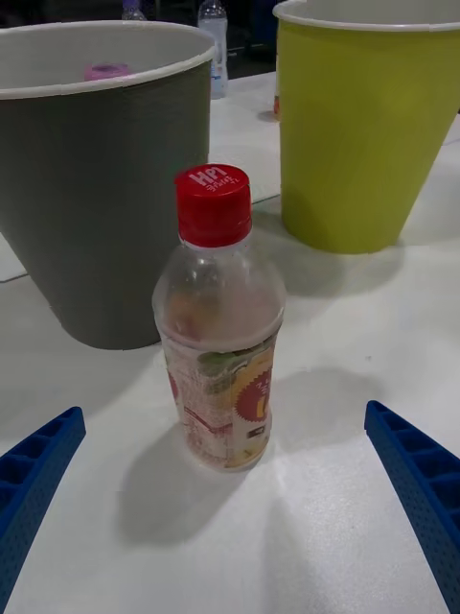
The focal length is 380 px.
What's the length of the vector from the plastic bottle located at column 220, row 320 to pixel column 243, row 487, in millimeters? 156 mm
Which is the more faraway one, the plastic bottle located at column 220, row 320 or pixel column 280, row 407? Pixel column 280, row 407
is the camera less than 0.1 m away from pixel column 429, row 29 No
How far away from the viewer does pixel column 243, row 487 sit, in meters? 0.265 m
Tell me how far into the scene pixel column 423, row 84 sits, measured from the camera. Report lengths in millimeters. 310 mm
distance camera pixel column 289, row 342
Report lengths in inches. 14.2 in
